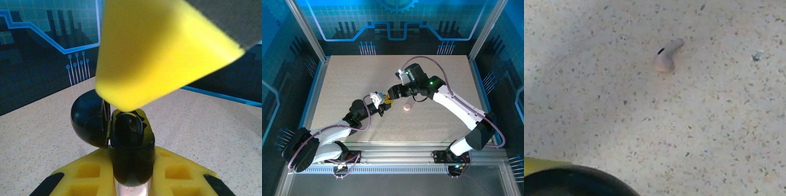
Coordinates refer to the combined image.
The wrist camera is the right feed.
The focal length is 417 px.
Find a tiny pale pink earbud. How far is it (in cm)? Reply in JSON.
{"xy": [666, 56], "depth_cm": 35.0}
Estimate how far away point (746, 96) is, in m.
0.322
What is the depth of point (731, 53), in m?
0.334
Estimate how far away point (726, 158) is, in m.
0.321
